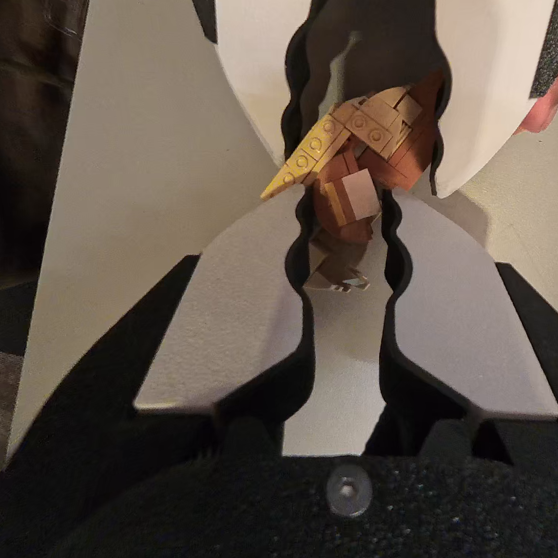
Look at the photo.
For this photo, is point column 351, row 346 or point column 457, row 538 closer to the camera?
point column 457, row 538
Could you tell me how far apart point column 351, row 346 and point column 519, row 226 really are (meters)? A rough figure will do.
0.10
How far away does point column 161, row 38 sit from the point where this was shot (meters)? A rough figure will do.
0.19
